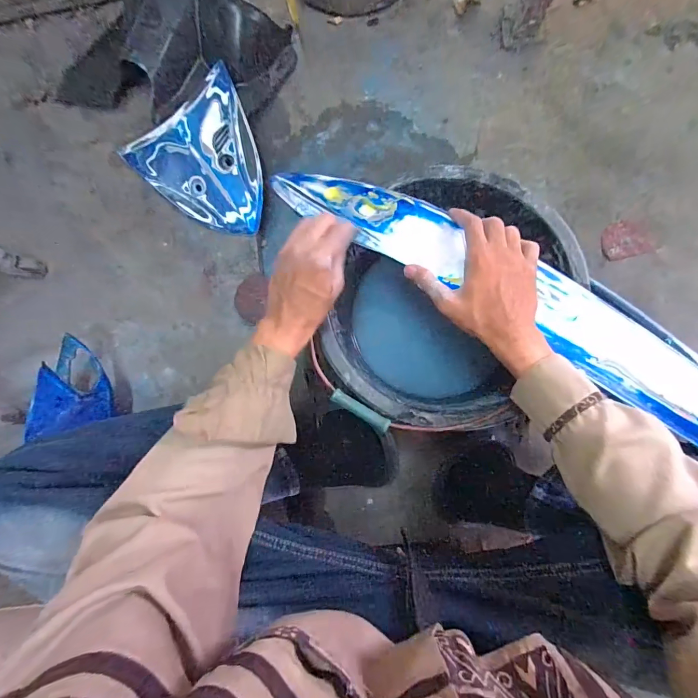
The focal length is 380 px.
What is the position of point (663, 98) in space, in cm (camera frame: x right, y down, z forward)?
(59.3, -47.3, 72.5)

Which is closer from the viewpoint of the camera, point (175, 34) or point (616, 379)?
point (616, 379)

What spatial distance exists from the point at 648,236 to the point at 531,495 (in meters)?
0.539

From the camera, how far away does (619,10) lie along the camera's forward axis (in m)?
0.768

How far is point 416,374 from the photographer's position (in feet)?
2.011

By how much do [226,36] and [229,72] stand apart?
0.217 ft

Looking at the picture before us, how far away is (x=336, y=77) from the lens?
2.604 ft

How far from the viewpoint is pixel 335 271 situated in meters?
0.425

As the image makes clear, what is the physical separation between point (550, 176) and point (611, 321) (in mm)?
447

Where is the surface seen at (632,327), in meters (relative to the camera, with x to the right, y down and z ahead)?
(0.315, -0.024, 0.427)

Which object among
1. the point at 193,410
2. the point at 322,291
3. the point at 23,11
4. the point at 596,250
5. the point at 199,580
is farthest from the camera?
the point at 23,11

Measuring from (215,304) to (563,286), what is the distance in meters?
0.571

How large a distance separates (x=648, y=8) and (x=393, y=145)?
1.932 ft

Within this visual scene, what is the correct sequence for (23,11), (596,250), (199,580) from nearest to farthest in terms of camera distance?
(199,580) < (596,250) < (23,11)

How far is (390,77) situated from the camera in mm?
791

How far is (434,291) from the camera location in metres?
0.418

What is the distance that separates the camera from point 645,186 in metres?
0.699

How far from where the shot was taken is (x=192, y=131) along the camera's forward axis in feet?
2.375

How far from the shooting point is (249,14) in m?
0.744

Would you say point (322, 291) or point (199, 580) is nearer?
point (199, 580)

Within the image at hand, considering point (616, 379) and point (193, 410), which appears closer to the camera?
point (193, 410)

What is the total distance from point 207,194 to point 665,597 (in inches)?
32.81

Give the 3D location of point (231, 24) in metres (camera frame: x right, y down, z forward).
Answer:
(-0.228, -0.631, 0.747)
